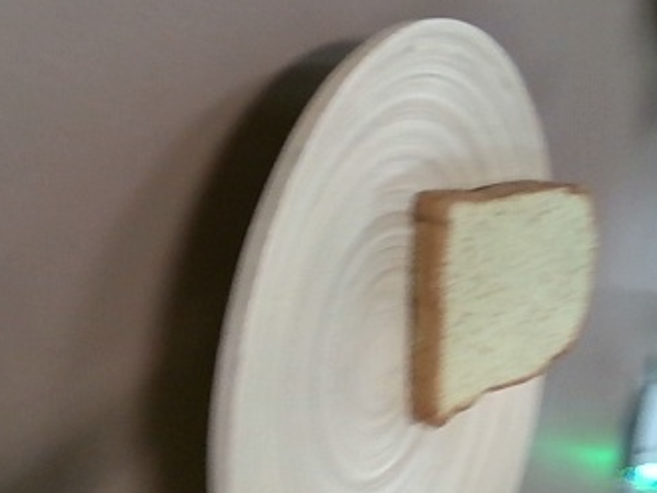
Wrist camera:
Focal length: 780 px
Q1. Which is further into the scene, the bread at (502, 296) or the spot at pixel (2, 480)?
A1. the bread at (502, 296)

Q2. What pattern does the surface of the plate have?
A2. Concentric rings

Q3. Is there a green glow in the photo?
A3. Yes, there is a green glow near the lower right.

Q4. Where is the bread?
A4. The bread is on the round, pale plate.

Q5. Tell me if the plate at (348, 416) is beyond 31 inches from the camera.
A5. nope

